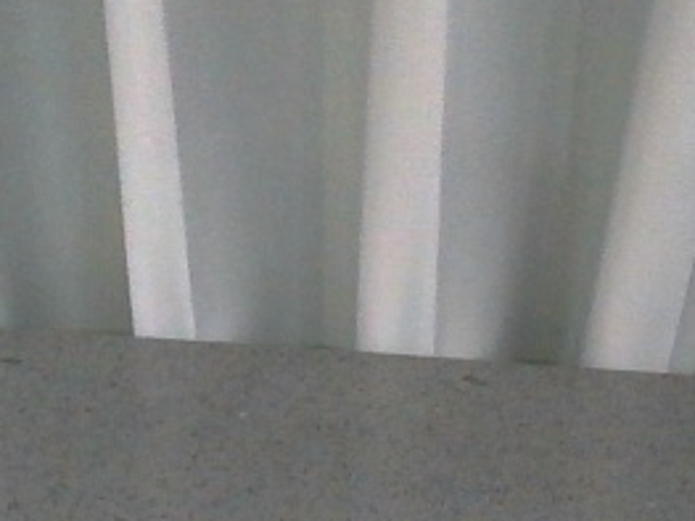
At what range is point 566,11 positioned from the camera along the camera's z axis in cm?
61.0

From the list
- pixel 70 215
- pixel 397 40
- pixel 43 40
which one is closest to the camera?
pixel 397 40

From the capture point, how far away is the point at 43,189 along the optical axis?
2.269 feet

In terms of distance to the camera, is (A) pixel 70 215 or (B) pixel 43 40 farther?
(A) pixel 70 215

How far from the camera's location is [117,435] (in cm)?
57.8

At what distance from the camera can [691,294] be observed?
2.109 feet

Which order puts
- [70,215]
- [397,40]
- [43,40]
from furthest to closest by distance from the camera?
[70,215]
[43,40]
[397,40]

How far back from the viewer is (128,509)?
51.7 centimetres

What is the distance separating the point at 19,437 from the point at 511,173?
320mm

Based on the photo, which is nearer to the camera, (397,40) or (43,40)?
(397,40)

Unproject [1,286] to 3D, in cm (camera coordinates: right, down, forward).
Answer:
(-22.5, 1.8, 69.2)

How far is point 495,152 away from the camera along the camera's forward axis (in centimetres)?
62.4

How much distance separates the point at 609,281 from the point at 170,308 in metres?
0.276

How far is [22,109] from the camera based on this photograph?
2.181 feet

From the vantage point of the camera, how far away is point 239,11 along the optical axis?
0.609m

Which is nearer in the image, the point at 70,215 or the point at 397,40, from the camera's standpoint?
the point at 397,40

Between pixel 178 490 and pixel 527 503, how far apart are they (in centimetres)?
18.0

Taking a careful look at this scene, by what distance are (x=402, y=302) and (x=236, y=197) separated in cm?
12.1

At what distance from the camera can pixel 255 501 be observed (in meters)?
0.527

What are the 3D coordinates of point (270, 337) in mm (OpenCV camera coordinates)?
(-51, 53, 714)

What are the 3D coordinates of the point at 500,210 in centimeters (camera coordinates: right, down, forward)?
(9.2, -2.9, 64.3)

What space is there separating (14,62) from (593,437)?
0.406 meters

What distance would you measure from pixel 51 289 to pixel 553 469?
36.5 cm
